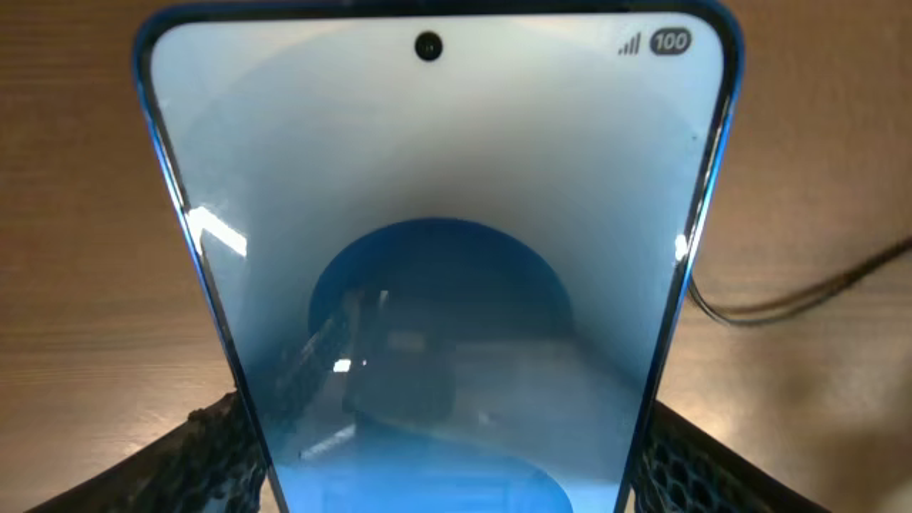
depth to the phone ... 0.066 metres
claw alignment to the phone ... left: 0.001 metres; up: 0.056 metres
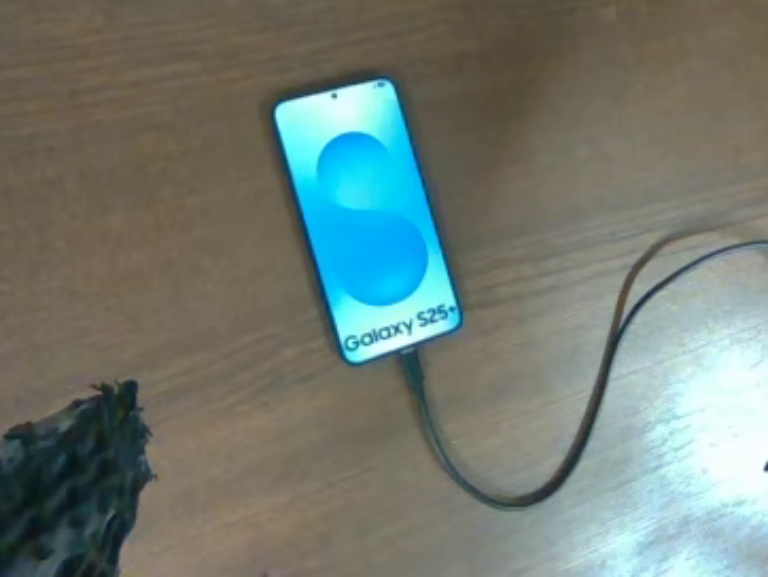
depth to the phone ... 0.403 metres
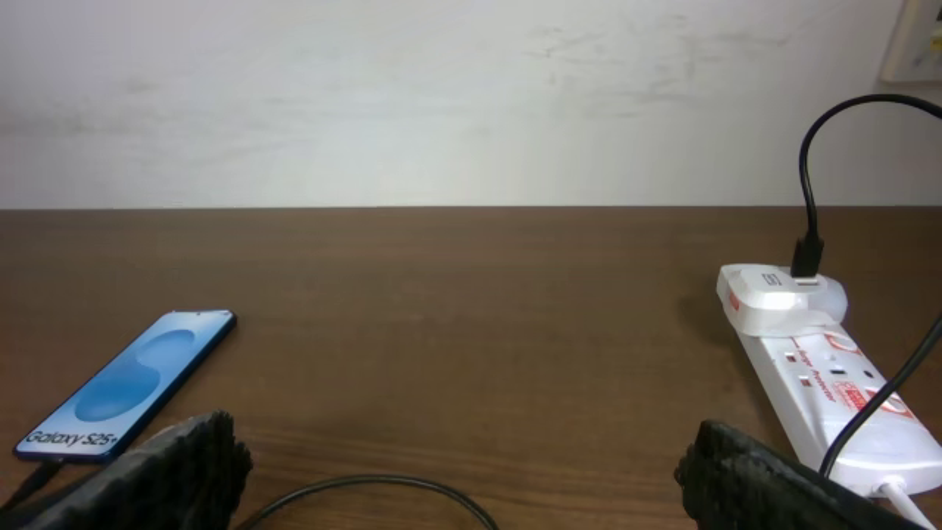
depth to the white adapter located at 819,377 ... 0.295 metres
